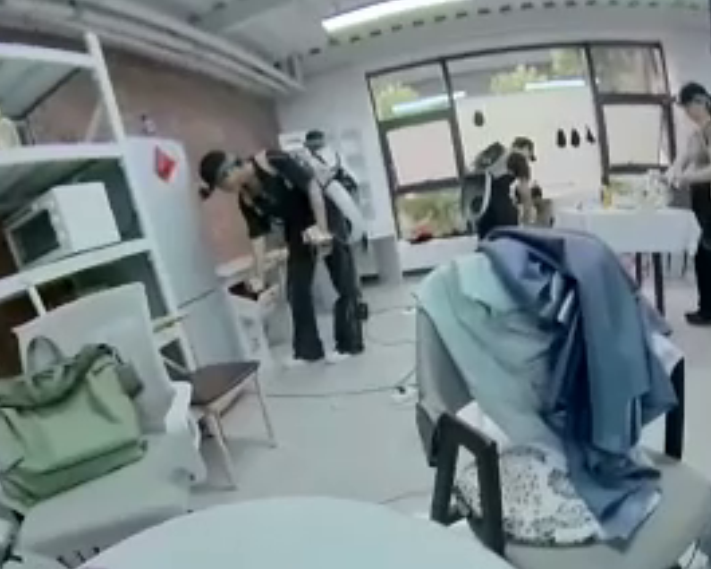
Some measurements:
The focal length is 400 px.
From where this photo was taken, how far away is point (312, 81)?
Approx. 5.10 meters.

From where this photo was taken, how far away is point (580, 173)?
Approx. 4.89 meters.

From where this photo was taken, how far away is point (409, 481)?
Approx. 1.35 meters.

